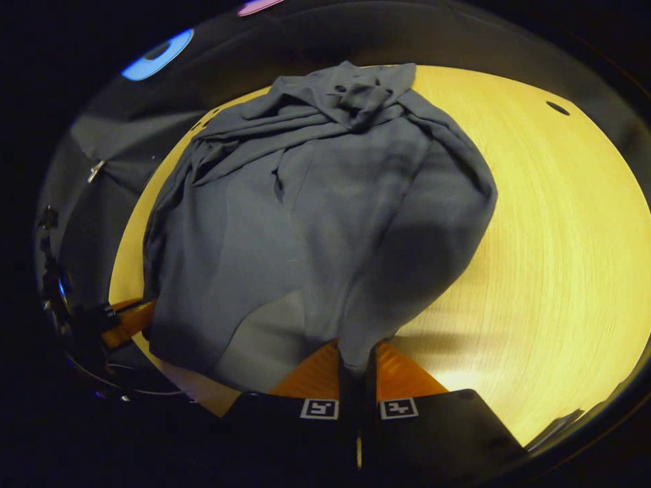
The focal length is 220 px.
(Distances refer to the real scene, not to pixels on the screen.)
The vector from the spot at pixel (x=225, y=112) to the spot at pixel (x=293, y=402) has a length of 0.504 meters.
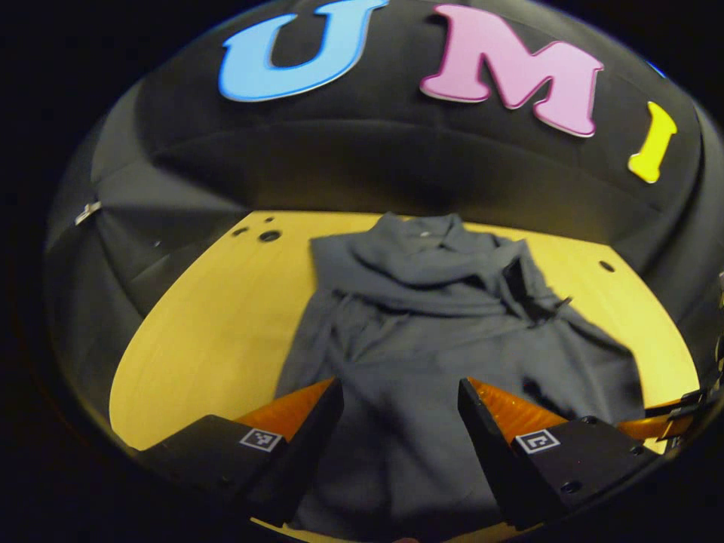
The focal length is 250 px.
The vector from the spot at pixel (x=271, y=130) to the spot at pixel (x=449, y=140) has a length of 0.342 meters.
